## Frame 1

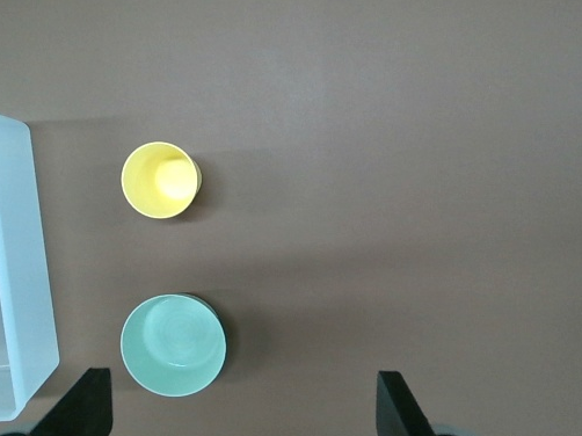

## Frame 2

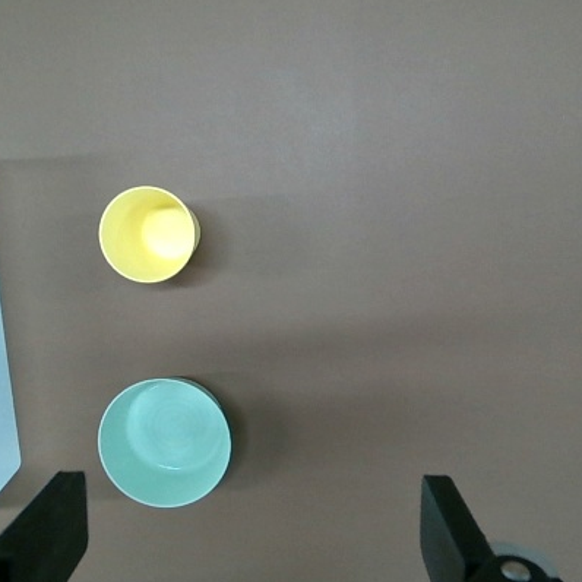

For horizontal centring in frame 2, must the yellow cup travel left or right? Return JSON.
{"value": "right"}

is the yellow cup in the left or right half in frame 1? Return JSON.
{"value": "left"}

